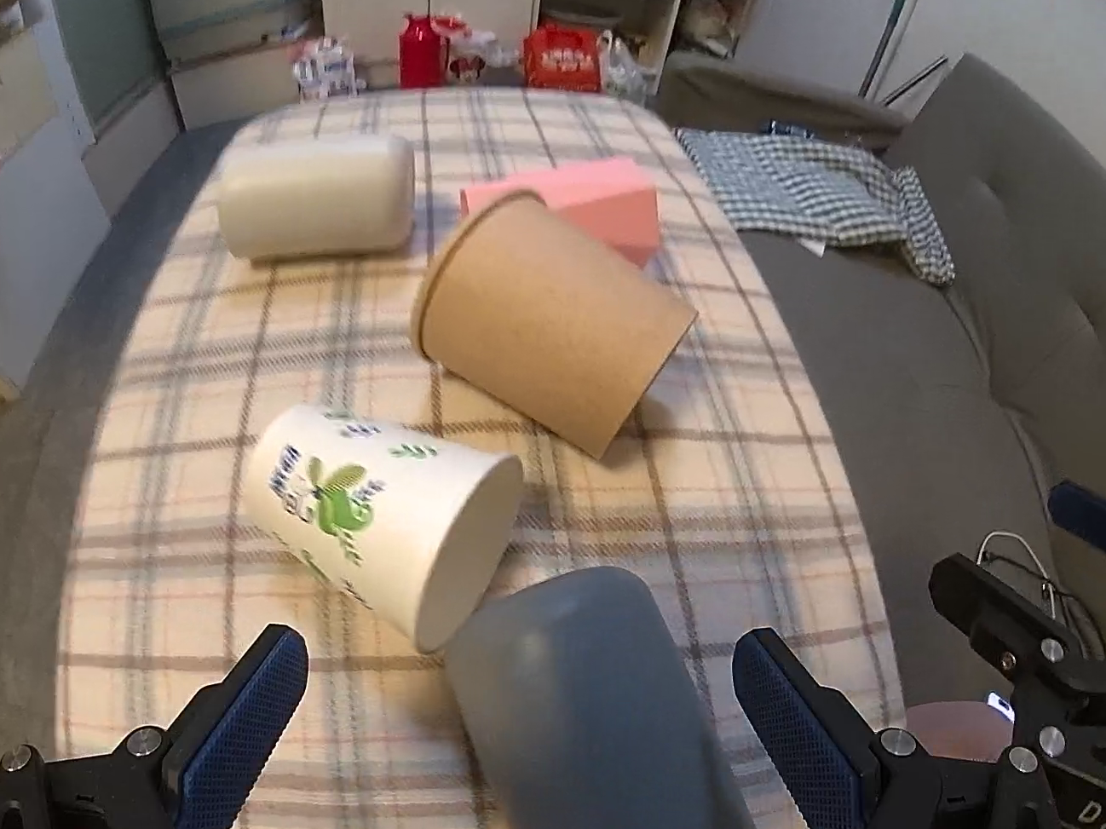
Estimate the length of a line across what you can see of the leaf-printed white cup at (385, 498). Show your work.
Physical size ≈ 5.6 cm
Edge pixels: (325, 579), (431, 437)
Size in the image = √((431 − 325)² + (579 − 437)²) = 177 px
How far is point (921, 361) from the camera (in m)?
0.58
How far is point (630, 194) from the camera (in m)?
0.23
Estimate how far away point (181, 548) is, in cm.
19.4
